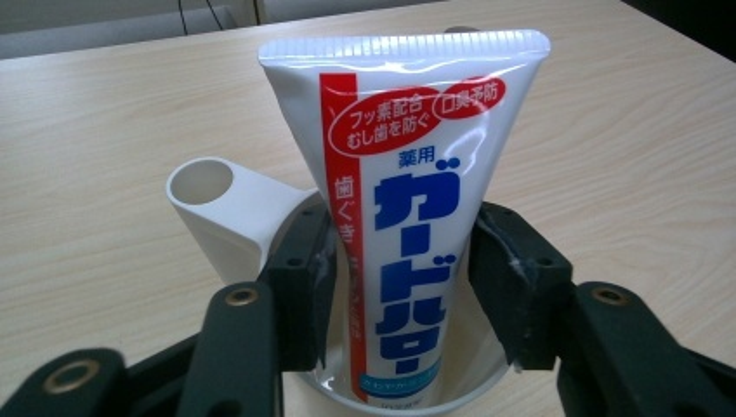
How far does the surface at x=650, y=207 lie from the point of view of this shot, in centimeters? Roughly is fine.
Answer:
25
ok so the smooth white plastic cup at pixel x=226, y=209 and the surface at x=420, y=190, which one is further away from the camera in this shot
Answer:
smooth white plastic cup at pixel x=226, y=209
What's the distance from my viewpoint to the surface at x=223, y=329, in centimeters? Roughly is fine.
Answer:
6
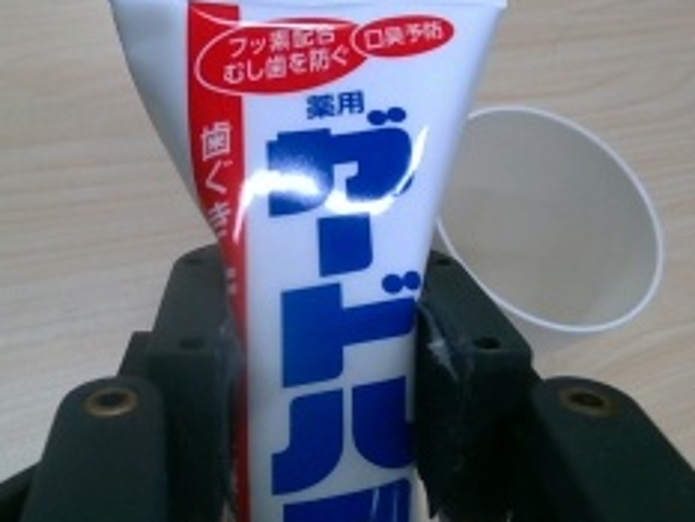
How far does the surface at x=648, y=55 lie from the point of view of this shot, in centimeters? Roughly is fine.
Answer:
41
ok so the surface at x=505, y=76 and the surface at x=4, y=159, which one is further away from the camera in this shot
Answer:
surface at x=505, y=76
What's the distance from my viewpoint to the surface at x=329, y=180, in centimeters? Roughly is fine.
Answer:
9
